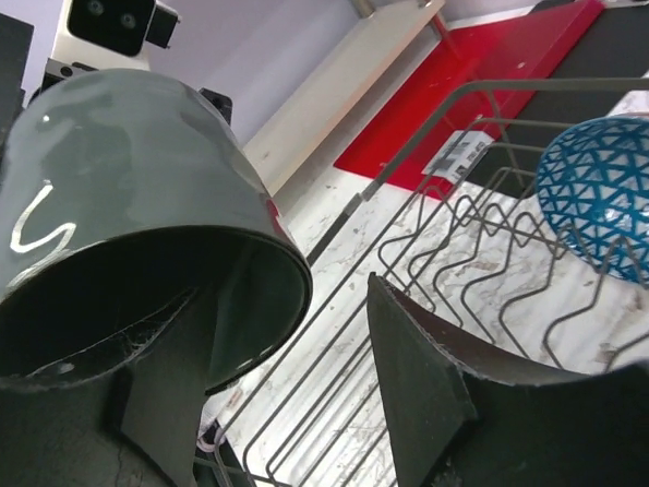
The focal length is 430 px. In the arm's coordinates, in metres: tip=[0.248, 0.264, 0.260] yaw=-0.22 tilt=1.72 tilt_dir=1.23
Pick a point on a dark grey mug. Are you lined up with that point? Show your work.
Dark grey mug: at (133, 214)
Where the gripper would land if it went straight down: (292, 285)
Offset right in the picture ≈ 0.006 m (as if seen from straight overhead; perspective puts the point's pixel left of the landing spot)
Offset up in the picture ≈ -0.030 m (as if seen from straight overhead; perspective puts the point's pixel above the landing spot)
Picture right, in the arm's axes = (cos(yaw), sin(yaw)) = (cos(-0.22), sin(-0.22)) = (0.976, -0.218)
Picture up, in the arm's axes = (-sin(yaw), cos(yaw)) = (0.218, 0.976)
Move = offset right * picture right + offset up * picture up = 0.006 * (0.976, -0.218) + (-0.030) * (0.218, 0.976) = (-0.001, -0.031) m
Goal = tip + move = (0.248, 0.264) + (-0.001, -0.031) = (0.247, 0.233) m
Length of the move = sqrt((-0.001)^2 + (-0.031)^2) = 0.031 m
Lined up (within 0.02 m)? 0.031 >= 0.02, so no
